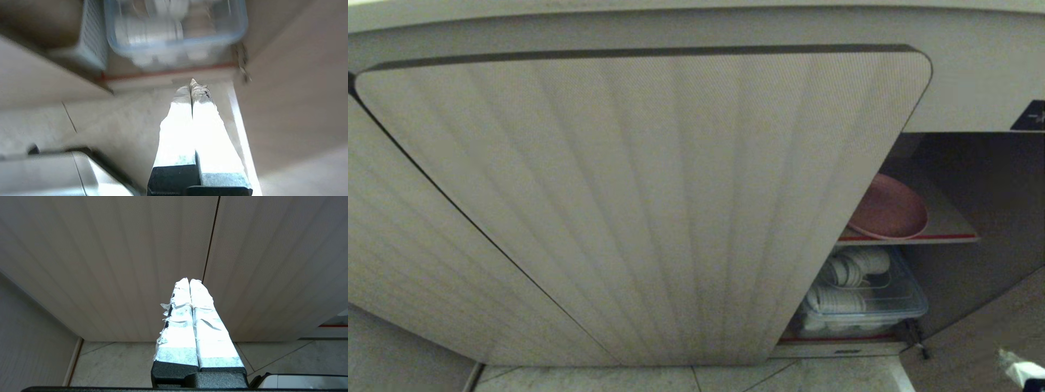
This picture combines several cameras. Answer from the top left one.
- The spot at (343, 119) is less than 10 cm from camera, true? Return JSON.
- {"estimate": false}
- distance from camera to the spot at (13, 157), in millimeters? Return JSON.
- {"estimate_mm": 448}
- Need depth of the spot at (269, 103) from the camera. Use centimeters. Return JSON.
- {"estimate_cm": 42.3}
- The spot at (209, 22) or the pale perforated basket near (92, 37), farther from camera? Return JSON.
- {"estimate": "pale perforated basket near (92, 37)"}
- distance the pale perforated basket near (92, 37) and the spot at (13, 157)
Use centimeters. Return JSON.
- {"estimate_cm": 34.9}
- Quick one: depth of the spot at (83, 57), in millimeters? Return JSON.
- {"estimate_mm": 493}
